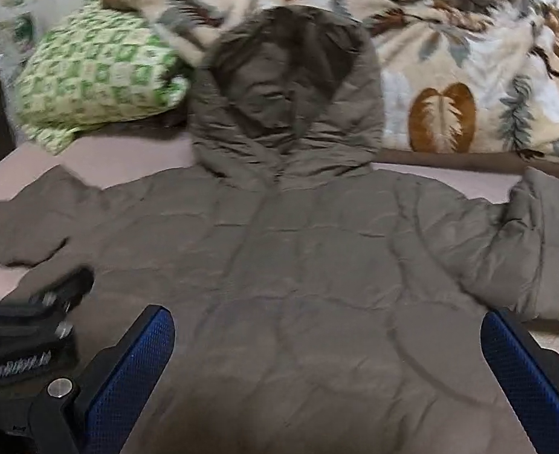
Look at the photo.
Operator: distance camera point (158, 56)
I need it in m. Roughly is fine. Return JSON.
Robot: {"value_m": 0.53}
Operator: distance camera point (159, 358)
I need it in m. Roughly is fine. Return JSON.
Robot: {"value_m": 0.10}
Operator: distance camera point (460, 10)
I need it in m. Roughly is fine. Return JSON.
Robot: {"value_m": 0.55}
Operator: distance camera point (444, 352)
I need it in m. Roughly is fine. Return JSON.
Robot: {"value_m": 0.24}
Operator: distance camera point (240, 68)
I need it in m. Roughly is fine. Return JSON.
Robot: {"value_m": 0.47}
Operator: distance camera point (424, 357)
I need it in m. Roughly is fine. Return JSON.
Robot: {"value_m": 0.24}
